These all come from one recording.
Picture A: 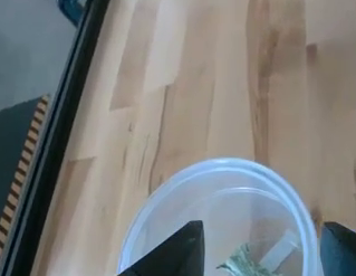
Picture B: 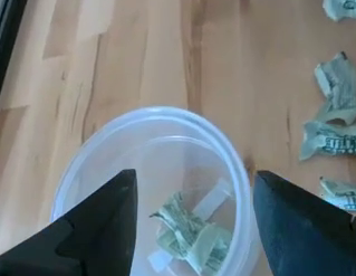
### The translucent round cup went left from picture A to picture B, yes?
Yes.

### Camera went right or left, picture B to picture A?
Left.

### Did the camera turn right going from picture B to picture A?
No.

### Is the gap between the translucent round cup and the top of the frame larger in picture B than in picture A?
No.

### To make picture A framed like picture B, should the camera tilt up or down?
Down.

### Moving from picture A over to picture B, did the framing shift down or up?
Down.

